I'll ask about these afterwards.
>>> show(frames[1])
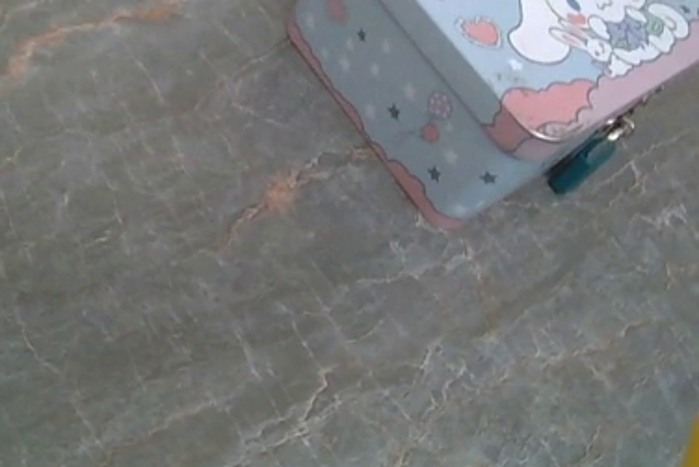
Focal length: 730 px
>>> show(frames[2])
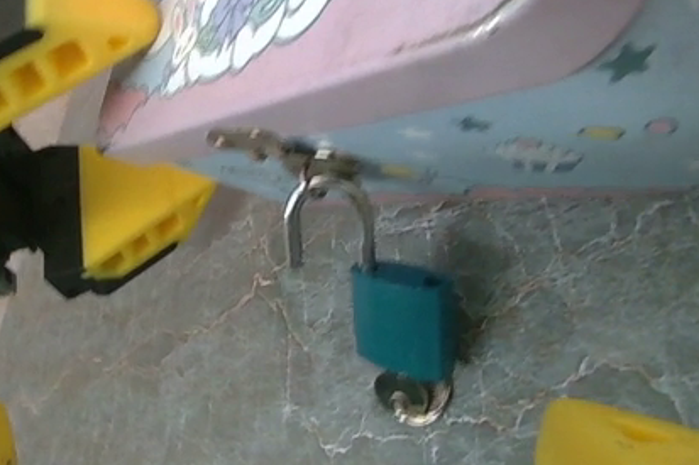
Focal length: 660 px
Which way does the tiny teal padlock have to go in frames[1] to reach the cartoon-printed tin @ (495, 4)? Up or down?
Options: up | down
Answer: up
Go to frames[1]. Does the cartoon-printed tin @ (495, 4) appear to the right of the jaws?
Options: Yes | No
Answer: Yes
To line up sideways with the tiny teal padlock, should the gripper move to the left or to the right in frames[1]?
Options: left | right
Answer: right
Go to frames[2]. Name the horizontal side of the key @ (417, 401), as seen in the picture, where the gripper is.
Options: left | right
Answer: left
